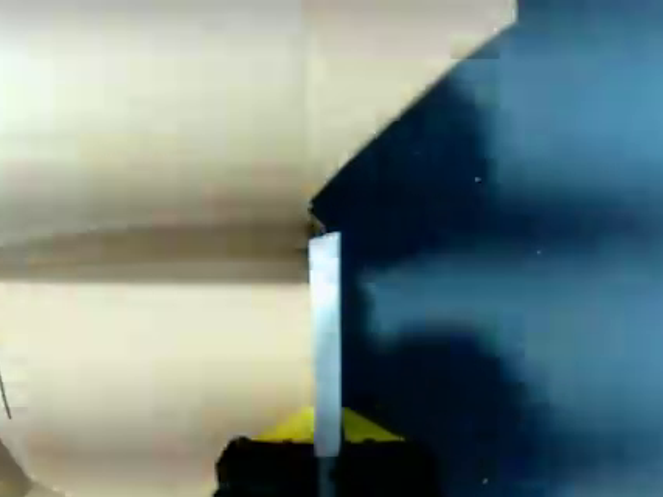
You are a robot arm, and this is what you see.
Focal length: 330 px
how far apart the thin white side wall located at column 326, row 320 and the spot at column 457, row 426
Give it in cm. around 7 cm
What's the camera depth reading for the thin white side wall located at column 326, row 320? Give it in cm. around 8 cm
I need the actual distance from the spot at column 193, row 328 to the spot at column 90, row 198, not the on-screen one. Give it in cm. around 7 cm
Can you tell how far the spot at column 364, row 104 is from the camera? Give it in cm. around 11 cm
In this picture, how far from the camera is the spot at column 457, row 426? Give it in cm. around 10 cm
